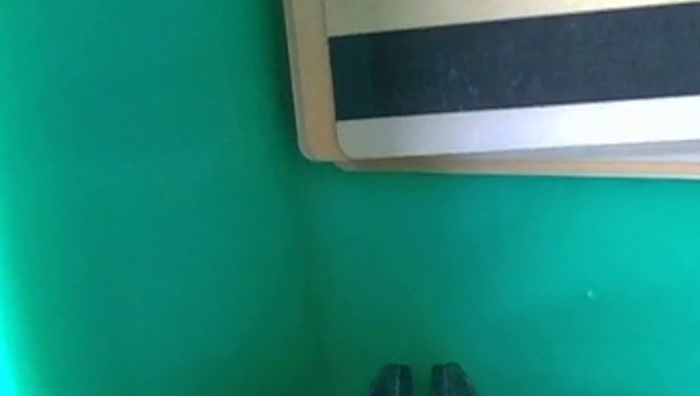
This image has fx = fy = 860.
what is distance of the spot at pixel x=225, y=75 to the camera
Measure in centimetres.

It's 12.7 cm away.

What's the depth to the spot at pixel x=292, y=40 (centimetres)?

Estimated at 13.7 cm.

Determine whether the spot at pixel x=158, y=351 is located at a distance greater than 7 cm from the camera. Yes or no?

Yes.

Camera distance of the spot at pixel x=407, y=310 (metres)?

Somewhere near 0.151 m.

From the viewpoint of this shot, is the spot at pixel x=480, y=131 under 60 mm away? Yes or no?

No.

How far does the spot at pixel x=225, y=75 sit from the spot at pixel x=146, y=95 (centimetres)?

Best guess: 2.0 cm.

